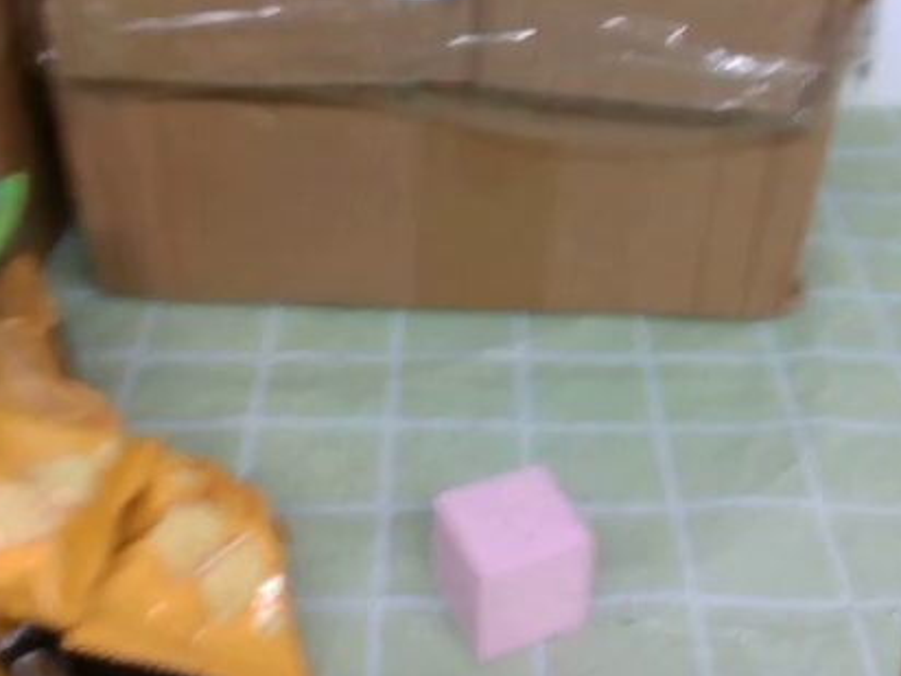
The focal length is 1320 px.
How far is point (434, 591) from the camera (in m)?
0.40
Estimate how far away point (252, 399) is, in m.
0.47
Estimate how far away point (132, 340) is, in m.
0.49
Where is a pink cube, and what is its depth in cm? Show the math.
Pixel: (515, 561)
Endpoints: (486, 480), (544, 639)
Apparent size = sqrt((544 - 486)**2 + (639 - 480)**2) = 169 px
Actual size ~ 4.8 cm
Depth = focal length * actual size / apparent size = 1320 * 4.8 / 169 = 37.5 cm
